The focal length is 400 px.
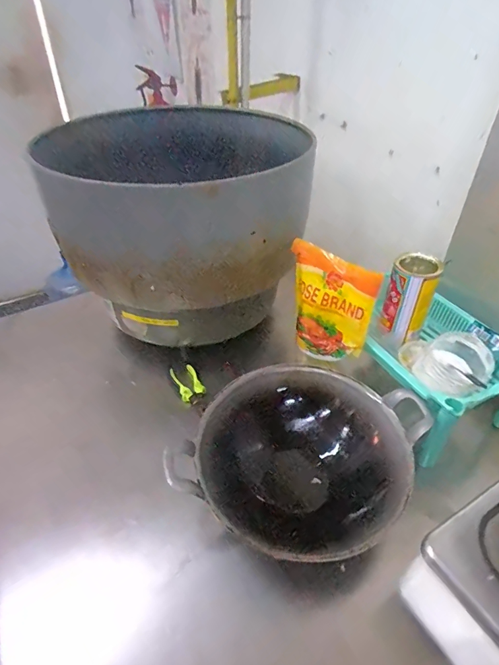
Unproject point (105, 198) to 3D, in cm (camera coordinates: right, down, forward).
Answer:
(-17.7, -16.5, 49.5)

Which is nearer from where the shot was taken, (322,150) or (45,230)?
(45,230)

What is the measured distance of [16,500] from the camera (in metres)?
0.824

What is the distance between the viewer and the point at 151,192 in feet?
1.714

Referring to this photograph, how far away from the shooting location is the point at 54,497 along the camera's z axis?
2.783 feet

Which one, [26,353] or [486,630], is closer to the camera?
[486,630]

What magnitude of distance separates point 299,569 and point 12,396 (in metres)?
0.626

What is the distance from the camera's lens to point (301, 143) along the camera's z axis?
2.750ft

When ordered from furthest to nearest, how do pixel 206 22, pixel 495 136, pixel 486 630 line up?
1. pixel 206 22
2. pixel 495 136
3. pixel 486 630

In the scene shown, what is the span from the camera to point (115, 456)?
88.7cm

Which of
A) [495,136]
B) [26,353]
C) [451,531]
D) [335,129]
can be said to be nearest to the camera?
[451,531]

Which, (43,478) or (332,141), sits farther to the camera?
(332,141)

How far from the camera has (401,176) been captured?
1.117 metres

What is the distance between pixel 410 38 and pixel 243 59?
1.304 ft

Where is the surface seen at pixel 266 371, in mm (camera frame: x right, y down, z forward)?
(28, 63, 646)

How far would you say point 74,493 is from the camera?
0.858m

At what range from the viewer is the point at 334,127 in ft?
3.430

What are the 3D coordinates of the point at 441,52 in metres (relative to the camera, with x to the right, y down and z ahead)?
(0.464, -0.676, 0.972)

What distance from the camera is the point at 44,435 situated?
2.746 ft

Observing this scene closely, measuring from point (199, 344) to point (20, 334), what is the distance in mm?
394

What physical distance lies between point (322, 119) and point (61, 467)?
102.4 cm

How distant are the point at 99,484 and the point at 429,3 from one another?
51.43 inches

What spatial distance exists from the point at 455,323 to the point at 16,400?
0.838m
